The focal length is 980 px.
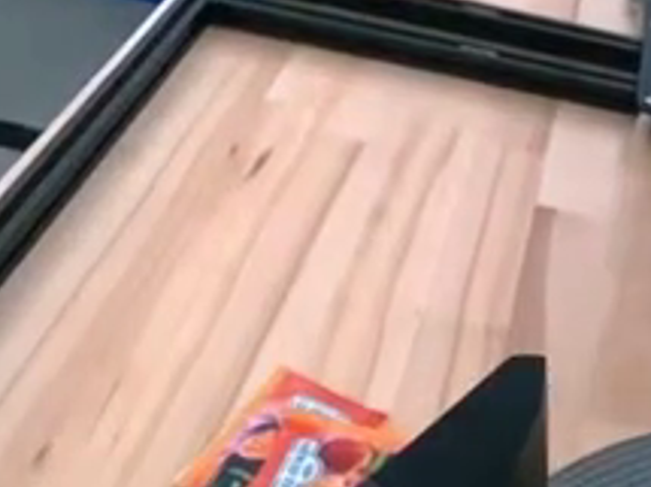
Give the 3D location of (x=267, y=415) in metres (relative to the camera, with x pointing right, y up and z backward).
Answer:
(-0.023, -0.078, -0.465)

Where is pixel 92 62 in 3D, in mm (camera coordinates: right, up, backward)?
(-454, 371, -2164)

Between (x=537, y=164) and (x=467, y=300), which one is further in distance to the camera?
(x=537, y=164)

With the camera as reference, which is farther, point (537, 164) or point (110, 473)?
point (537, 164)

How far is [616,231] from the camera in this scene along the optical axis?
1.864 feet

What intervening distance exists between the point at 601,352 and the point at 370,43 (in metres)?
0.296

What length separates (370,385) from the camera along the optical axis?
48.3 cm

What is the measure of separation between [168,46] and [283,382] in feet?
0.933

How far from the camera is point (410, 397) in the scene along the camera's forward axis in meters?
0.478

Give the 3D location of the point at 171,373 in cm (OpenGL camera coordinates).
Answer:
(-6.8, -6.1, -48.8)

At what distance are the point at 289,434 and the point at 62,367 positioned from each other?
112 millimetres

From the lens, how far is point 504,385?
9.5 cm

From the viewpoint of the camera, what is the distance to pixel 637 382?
48.3cm

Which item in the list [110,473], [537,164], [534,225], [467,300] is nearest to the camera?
[110,473]

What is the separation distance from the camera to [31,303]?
52.1 cm

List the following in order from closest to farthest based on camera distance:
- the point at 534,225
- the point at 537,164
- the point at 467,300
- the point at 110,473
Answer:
1. the point at 110,473
2. the point at 467,300
3. the point at 534,225
4. the point at 537,164

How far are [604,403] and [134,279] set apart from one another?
246 millimetres

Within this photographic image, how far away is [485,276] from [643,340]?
0.306ft

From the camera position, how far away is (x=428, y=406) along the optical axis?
1.554 ft

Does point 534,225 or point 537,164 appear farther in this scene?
point 537,164

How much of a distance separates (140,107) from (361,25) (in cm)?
16.1

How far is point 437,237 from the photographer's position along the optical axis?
0.560 meters

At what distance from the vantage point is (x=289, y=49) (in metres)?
0.697
